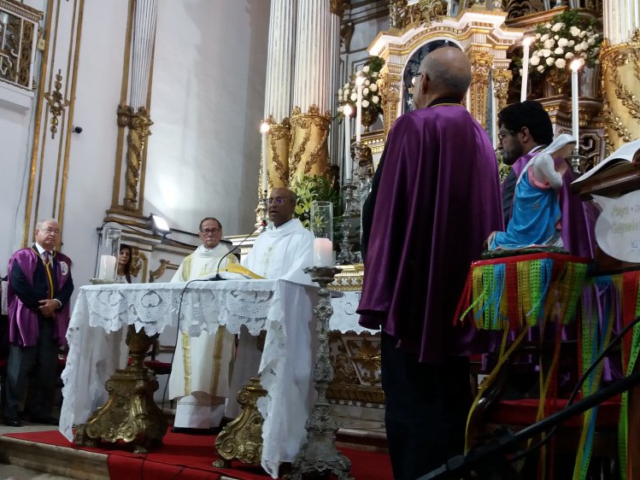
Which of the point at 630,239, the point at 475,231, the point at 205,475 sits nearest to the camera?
the point at 630,239

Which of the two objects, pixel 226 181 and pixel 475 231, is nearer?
pixel 475 231

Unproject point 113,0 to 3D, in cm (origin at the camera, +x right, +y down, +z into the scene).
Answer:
(-240, -278, 808)

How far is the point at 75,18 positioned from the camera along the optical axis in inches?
299

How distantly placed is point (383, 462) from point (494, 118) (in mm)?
3606

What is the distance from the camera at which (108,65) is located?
26.2 feet

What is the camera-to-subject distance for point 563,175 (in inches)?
105

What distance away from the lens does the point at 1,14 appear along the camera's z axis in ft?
22.7

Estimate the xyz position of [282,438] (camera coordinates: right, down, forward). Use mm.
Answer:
(-176, 925, 3277)

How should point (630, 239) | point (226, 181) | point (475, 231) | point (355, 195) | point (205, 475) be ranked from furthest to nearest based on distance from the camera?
point (226, 181)
point (355, 195)
point (205, 475)
point (475, 231)
point (630, 239)

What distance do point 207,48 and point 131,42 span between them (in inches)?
49.1

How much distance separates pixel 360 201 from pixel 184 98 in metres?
3.22

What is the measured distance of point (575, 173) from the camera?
3331mm

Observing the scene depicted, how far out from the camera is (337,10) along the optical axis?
858 centimetres

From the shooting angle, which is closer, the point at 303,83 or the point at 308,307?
the point at 308,307

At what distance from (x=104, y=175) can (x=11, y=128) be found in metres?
1.21

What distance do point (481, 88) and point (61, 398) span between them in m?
4.83

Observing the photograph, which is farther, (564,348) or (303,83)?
(303,83)

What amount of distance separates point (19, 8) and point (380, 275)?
6.20 meters

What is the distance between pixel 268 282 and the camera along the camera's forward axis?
3408 millimetres

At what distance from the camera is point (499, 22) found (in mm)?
6636

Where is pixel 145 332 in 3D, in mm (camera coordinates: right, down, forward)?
(-988, 525, 3954)

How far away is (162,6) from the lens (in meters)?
8.68
